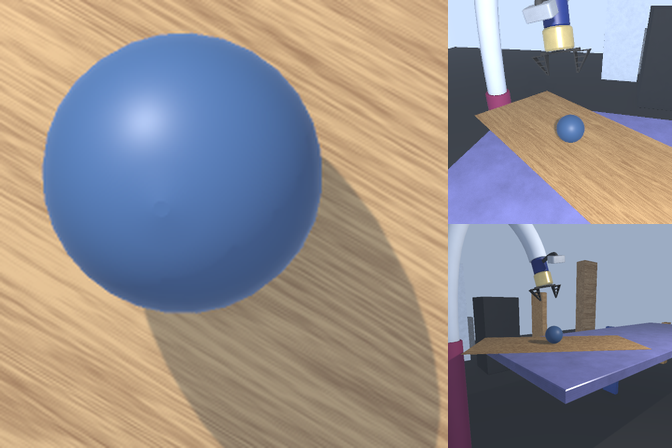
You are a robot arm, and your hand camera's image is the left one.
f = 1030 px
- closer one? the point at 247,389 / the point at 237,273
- the point at 237,273
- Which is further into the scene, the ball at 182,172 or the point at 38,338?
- the point at 38,338
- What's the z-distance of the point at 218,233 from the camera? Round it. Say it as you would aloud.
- twenty-four centimetres
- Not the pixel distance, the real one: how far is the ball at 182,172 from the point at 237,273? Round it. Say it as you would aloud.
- three centimetres
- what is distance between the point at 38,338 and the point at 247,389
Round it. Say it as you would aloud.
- seven centimetres
